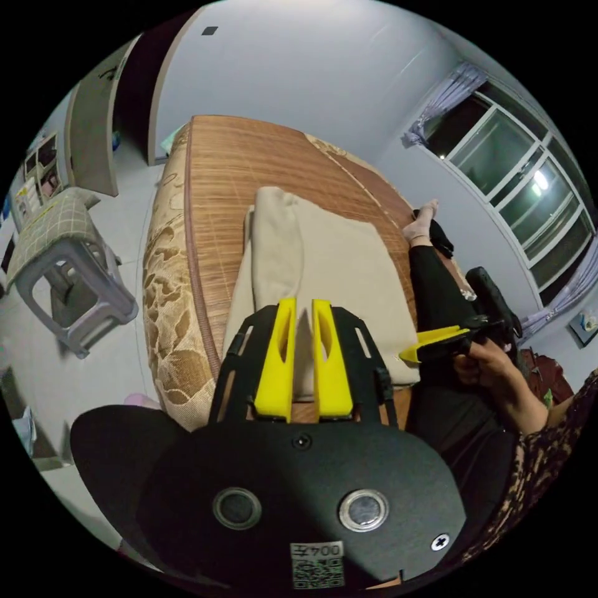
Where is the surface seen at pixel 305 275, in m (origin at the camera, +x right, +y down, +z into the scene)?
(0.005, -0.045, 0.284)

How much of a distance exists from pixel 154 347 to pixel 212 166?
554 millimetres

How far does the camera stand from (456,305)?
1.386 feet

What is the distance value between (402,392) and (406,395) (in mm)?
20

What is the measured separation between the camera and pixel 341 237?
0.371 meters

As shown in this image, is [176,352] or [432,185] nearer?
[176,352]

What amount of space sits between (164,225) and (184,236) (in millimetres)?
78

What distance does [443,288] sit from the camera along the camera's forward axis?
0.491 meters

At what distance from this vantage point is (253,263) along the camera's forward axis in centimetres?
25.7

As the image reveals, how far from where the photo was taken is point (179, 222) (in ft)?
0.954

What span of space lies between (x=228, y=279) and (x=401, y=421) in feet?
1.562

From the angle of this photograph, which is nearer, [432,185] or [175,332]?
[175,332]

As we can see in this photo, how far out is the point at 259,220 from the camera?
0.900 ft

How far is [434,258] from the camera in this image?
0.601 metres

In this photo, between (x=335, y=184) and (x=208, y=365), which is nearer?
(x=208, y=365)

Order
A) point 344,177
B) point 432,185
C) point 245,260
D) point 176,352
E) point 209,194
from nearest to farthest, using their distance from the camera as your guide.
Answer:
1. point 176,352
2. point 245,260
3. point 209,194
4. point 344,177
5. point 432,185

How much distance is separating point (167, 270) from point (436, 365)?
0.619m

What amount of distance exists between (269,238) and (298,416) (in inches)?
11.07

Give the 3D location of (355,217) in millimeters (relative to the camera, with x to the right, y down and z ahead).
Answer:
(211, -341, 627)

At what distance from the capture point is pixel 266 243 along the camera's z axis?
267 mm

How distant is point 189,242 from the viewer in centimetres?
27.9

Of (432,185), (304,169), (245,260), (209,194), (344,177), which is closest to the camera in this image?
(245,260)

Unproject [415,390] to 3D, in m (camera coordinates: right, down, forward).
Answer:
(0.288, 0.222, 0.359)
